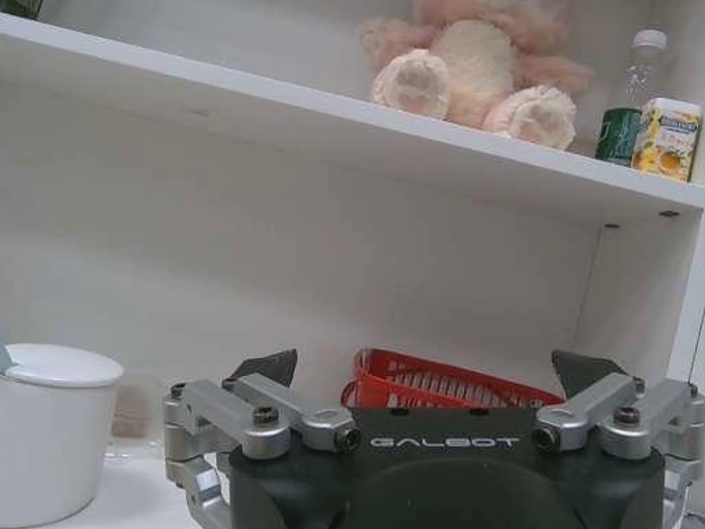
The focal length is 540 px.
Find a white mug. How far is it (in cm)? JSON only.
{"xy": [28, 434], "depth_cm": 33.7}
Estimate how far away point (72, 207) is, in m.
0.688
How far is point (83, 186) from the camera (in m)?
0.689
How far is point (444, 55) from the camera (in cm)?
55.6
